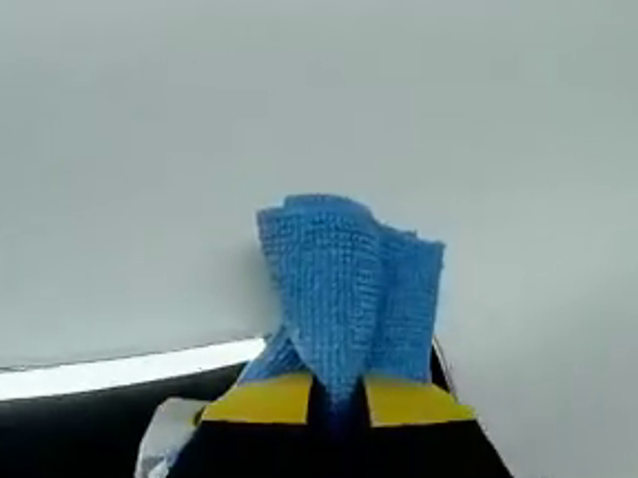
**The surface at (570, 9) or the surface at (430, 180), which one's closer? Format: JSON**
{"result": "surface at (430, 180)"}

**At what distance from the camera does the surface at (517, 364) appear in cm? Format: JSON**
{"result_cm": 16.0}

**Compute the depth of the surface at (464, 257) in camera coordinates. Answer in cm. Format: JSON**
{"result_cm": 17.3}

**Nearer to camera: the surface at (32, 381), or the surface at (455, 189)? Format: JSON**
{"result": "surface at (32, 381)"}

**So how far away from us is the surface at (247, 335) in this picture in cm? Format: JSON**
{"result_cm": 14.4}

